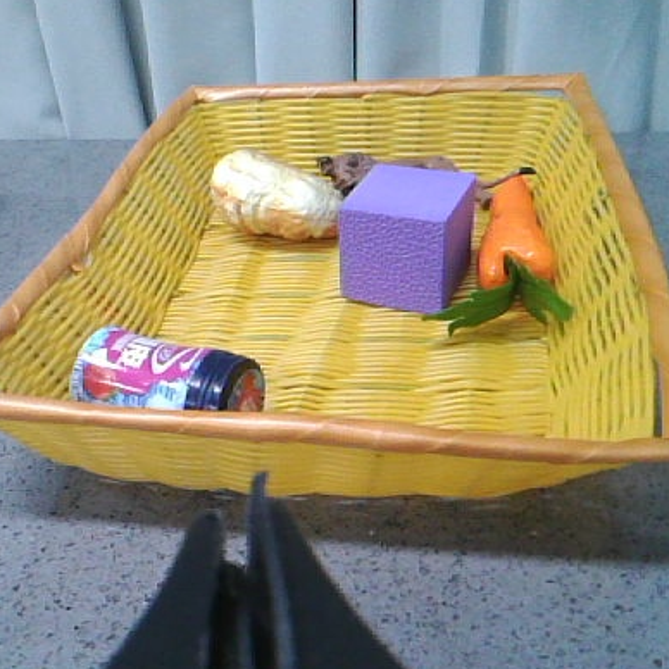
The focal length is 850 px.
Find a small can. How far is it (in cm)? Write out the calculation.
Location: (131, 369)
Edge pixels: (77, 360), (265, 386)
Size in the image = sqrt((265 - 77)**2 + (386 - 360)**2) = 190 px
True size ~ 8.5 cm
Distance = focal length * true size / size in the image = 850 * 8.5 / 190 = 38.0 cm
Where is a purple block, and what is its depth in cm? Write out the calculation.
Location: (407, 219)
Edge pixels: (398, 308), (411, 168)
Size in the image = sqrt((411 - 398)**2 + (308 - 168)**2) = 141 px
True size ~ 8.1 cm
Distance = focal length * true size / size in the image = 850 * 8.1 / 141 = 48.8 cm
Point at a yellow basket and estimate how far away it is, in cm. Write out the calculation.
Location: (383, 406)
Edge pixels: (4, 303), (666, 280)
Size in the image = sqrt((666 - 4)**2 + (303 - 280)**2) = 662 px
True size ~ 29.9 cm
Distance = focal length * true size / size in the image = 850 * 29.9 / 662 = 38.4 cm
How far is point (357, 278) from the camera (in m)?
0.482
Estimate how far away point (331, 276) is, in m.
0.520
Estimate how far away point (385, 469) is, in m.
0.321
